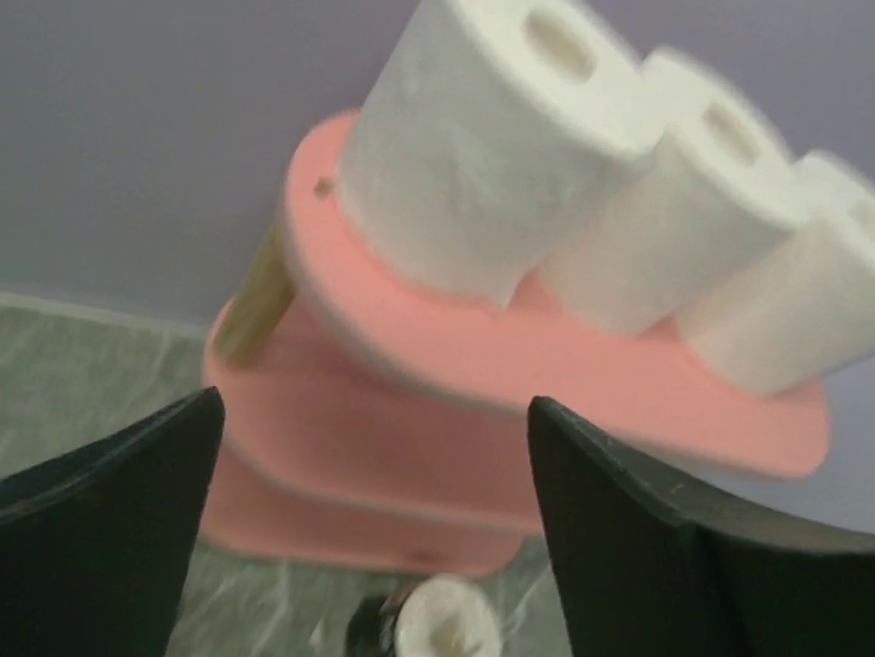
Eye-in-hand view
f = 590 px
[request] Suppose the gripper picks items starting from the bottom of the frame and working up. Which of the cream-beige paper towel roll located at (509, 109) or the white roll located at (791, 319) does it pick first?
a. the cream-beige paper towel roll
b. the white roll
[reply] b. the white roll
[request] If a robot cleared objects in order of distance from the camera, nearest first, would the white roll located at (791, 319) be cleared before the cream-beige paper towel roll located at (509, 109)?
a. yes
b. no
[reply] b. no
[request] If this picture were rotated 180 degrees, would the cream-beige paper towel roll located at (509, 109) end up to the left or right of the white roll located at (791, 319)?
a. left
b. right
[reply] b. right
[request] Which of the cream-beige paper towel roll located at (509, 109) or the white roll located at (791, 319) would a wiper moving upward from the image's bottom border reach sooner?
a. the cream-beige paper towel roll
b. the white roll
[reply] b. the white roll
